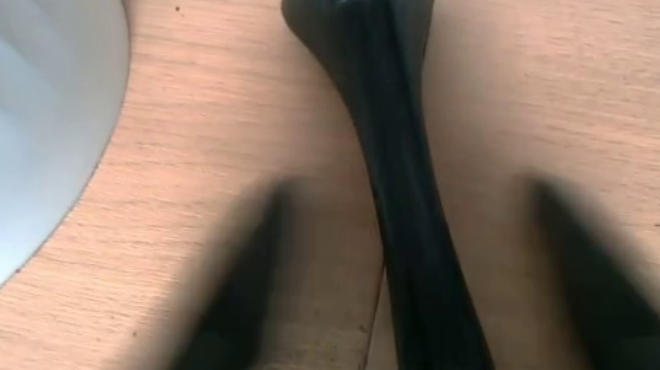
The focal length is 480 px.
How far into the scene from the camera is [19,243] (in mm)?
128

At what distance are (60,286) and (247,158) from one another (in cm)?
6.0

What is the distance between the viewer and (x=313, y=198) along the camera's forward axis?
0.13m

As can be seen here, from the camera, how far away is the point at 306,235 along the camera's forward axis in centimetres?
12.5

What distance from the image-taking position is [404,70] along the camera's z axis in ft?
0.37

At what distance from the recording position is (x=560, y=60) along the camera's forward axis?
141 mm

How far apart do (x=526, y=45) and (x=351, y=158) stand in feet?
0.22

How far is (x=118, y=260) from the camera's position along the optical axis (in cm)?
13.1

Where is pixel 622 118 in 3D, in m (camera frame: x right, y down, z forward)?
(0.086, -0.020, 0.131)

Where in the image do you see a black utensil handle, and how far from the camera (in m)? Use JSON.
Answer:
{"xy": [394, 161], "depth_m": 0.107}

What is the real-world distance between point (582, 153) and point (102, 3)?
0.484 ft

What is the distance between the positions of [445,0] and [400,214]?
0.09 metres

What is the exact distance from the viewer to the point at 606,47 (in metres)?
0.14

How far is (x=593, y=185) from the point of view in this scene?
12.4 cm

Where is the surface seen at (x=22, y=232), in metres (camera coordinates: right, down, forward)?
(-0.078, 0.012, 0.128)
